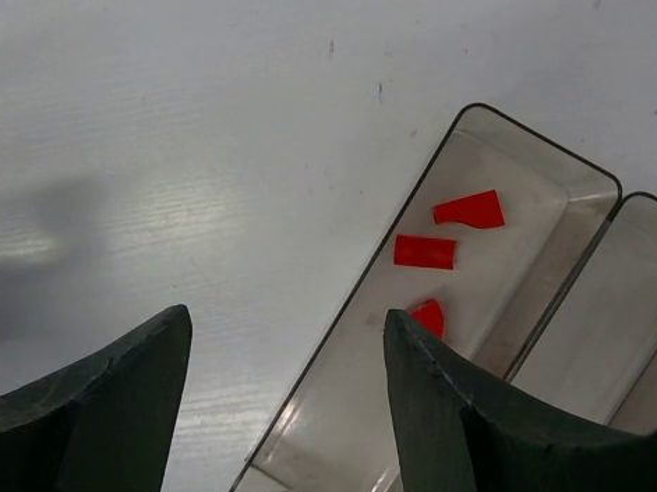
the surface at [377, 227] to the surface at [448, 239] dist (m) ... 0.04
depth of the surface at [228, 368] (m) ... 0.31
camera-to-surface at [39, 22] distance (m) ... 0.31
